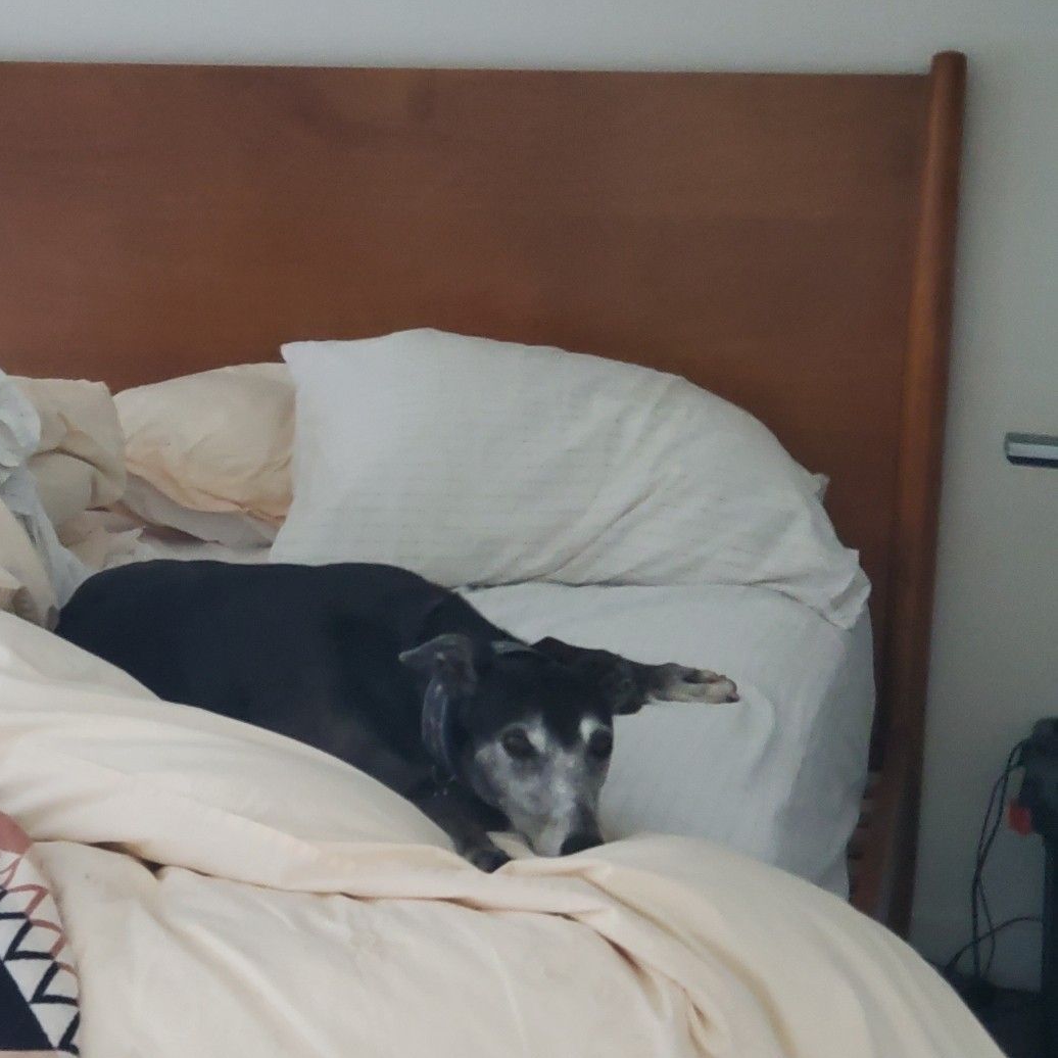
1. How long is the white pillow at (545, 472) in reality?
I make the white pillow at (545, 472) about 72.2 cm.
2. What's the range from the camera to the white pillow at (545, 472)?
Close to 357.1 cm.
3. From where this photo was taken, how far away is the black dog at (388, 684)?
I'd estimate 302.7 cm.
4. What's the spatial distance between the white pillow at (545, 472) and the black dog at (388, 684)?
Roughly 65.3 cm in a straight line.
